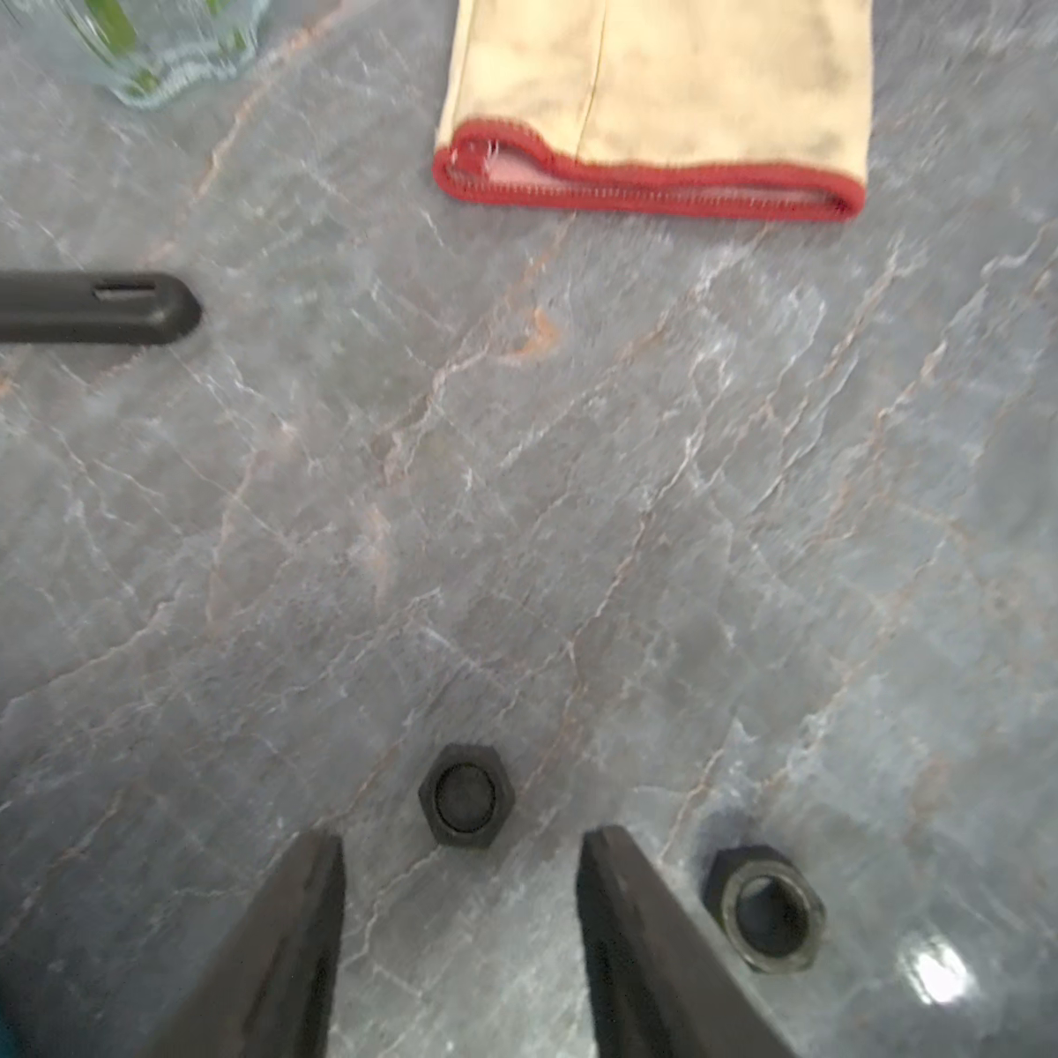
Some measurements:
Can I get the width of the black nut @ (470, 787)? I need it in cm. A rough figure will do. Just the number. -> 2
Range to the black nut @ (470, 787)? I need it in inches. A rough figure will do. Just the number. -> 6
